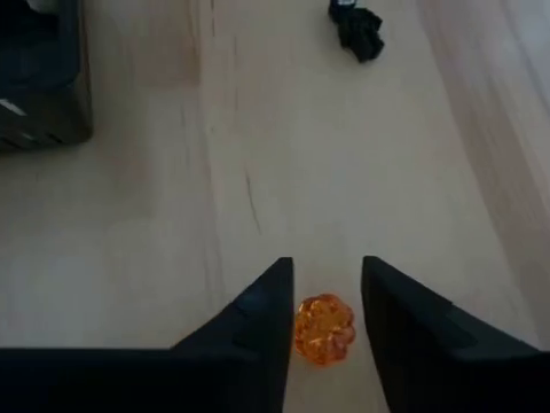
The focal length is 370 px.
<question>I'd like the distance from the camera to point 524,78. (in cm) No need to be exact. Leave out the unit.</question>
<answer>18</answer>
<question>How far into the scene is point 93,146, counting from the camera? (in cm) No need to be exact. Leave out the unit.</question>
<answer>14</answer>
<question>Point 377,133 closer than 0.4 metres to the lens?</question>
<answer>yep</answer>
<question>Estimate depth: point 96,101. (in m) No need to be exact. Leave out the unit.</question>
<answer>0.15</answer>
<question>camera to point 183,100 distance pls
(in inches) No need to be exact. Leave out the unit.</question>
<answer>6</answer>
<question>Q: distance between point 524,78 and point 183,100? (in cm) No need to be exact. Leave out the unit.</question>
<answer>16</answer>
